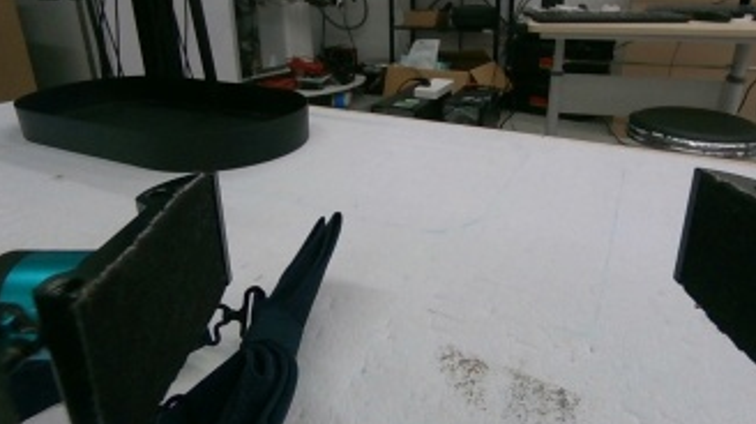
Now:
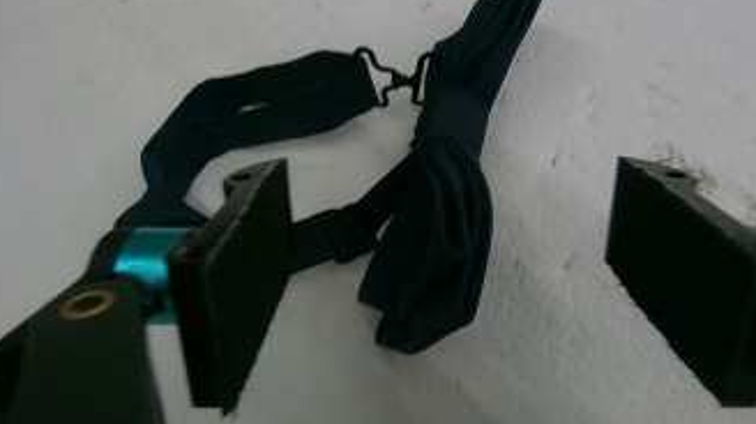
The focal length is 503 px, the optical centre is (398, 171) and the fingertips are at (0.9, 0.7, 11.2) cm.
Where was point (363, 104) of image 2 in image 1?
[198, 341]
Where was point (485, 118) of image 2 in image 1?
[299, 331]
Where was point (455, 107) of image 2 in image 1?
[274, 320]
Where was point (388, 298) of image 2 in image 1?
out of view
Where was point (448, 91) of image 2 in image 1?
[268, 310]
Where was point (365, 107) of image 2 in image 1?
[200, 343]
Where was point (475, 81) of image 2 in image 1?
[290, 301]
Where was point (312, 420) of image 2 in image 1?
out of view
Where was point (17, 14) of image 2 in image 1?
out of view
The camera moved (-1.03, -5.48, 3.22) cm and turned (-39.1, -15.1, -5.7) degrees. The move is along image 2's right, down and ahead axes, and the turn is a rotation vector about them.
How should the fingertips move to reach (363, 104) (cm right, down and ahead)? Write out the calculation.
Match in image 1: (198, 341)
Lens distortion: small
Without the rotation = (198, 341) rotated by (39.1, 15.1, 5.7) degrees = (344, -31)
Shift in y = -31 − 104 = -135 px
Pixels from centre = -31 − 171 = -202 px
Depth = (focal length × move down − pixels from centre × move ahead) / shift = (503 × (-5.48) − (-202) × 3.22) / (-135) = (-2756.44 − (-650.44)) / (-135) = -2106 / (-135) = 15.6 cm
Right of the camera = (x − centre x) × depth / focal length = (363 − 398) × 15.6 / 503 = -1.1 cm
Down from the camera = (y − centre y) × depth / focal length = (104 − 171) × 15.6 / 503 = -2.1 cm
From the fingertips = (right, down, depth) − fingertips = (-1.1, -2.1, 15.6) − (0.9, 0.7, 11.2) = (-2.0, -2.8, 4.4) cm
Between the fingers? no
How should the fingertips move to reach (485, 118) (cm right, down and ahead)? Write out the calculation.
Match in image 1: (299, 331)
Lens distortion: small
Without the rotation = (299, 331) rotated by (39.1, 15.1, 5.7) degrees = (440, -32)
Shift in y = -32 − 118 = -150 px
Pixels from centre = -32 − 171 = -203 px
Depth = (focal length × move down − pixels from centre × move ahead) / shift = (503 × (-5.48) − (-203) × 3.22) / (-150) = (-2756.44 − (-653.66)) / (-150) = -2102.78 / (-150) = 14.0 cm
Right of the camera = (x − centre x) × depth / focal length = (485 − 398) × 14.0 / 503 = 2.4 cm
Down from the camera = (y − centre y) × depth / focal length = (118 − 171) × 14.0 / 503 = -1.5 cm
From the fingertips = (right, down, depth) − fingertips = (2.4, -1.5, 14.0) − (0.9, 0.7, 11.2) = (1.5, -2.2, 2.8) cm
Between the fingers? no
